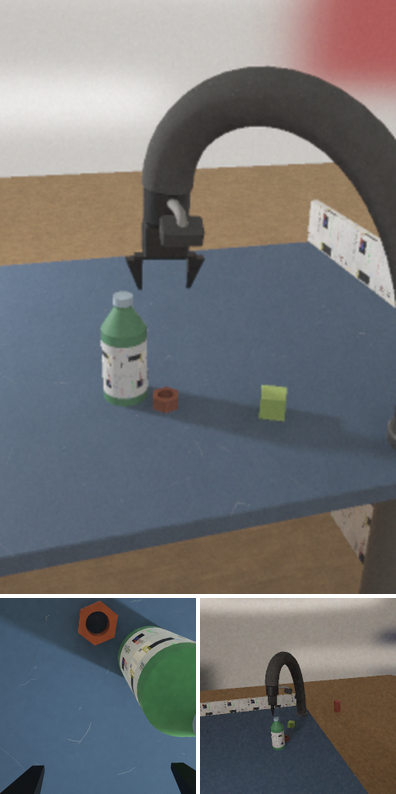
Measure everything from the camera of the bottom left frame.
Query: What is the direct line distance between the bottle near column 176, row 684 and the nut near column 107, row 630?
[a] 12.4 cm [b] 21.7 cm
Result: a
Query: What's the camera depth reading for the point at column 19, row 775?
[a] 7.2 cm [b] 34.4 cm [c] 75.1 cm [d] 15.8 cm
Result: b
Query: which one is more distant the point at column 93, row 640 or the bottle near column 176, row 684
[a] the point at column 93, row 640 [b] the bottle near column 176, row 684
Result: a
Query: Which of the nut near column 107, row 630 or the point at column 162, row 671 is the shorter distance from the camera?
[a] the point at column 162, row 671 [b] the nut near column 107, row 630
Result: a
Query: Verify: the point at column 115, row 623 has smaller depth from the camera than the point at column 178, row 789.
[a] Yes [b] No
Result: a
